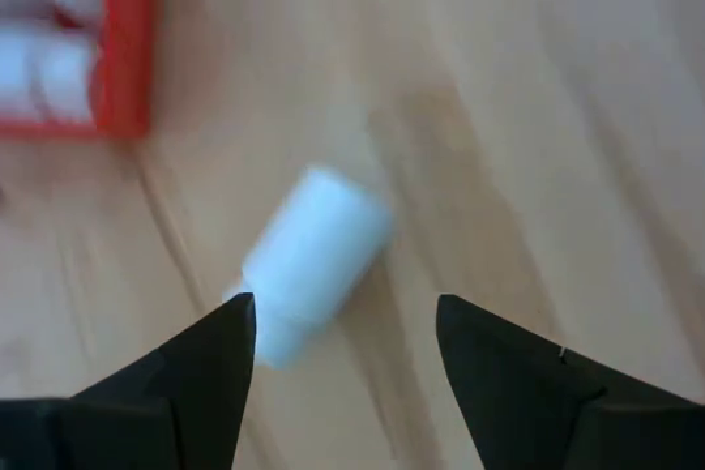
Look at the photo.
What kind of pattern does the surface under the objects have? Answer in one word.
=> Woodgrain
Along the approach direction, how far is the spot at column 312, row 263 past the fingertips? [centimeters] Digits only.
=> 5.1
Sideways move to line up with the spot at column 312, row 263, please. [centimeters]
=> left by 0.9
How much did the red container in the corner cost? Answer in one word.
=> Unknown
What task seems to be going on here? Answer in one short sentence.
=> The gripper seems to be reaching to pick up a pale, roughly cylindrical object.
